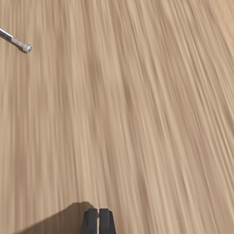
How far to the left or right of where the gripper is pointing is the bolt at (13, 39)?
Left 0.063 m.
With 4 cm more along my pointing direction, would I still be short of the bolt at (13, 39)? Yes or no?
Yes.
